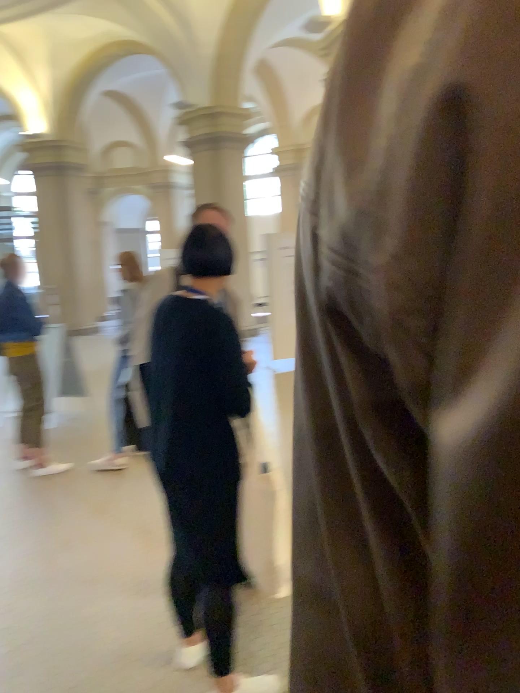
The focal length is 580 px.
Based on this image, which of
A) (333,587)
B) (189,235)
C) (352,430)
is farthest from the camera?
(189,235)

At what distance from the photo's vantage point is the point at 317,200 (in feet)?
0.65

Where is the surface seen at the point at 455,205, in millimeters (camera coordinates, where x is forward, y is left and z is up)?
(165, -55, 40)

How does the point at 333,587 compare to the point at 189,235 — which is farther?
the point at 189,235

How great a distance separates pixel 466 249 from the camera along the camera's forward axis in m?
0.17

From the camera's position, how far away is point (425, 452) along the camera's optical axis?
0.57 ft

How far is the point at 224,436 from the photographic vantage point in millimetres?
1851

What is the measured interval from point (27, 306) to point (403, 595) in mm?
4510

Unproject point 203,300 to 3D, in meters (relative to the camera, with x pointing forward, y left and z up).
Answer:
(1.84, 0.18, 0.14)

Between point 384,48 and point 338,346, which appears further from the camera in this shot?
point 338,346

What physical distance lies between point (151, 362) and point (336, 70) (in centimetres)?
177

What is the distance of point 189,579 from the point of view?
1990 millimetres

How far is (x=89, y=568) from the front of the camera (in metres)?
2.91

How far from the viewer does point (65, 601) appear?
8.64 feet

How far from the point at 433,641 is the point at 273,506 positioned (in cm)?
172

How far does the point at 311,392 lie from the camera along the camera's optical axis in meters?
0.26

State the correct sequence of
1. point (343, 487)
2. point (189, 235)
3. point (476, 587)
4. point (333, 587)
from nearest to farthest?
1. point (476, 587)
2. point (343, 487)
3. point (333, 587)
4. point (189, 235)

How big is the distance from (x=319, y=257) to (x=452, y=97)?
58 mm

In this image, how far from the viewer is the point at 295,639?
0.31 m

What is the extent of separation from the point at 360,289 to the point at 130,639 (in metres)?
2.53

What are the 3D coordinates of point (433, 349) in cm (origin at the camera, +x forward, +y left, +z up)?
(18, -5, 0)

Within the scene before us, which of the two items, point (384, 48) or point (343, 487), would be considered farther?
point (343, 487)

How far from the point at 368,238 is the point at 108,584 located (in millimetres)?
2917
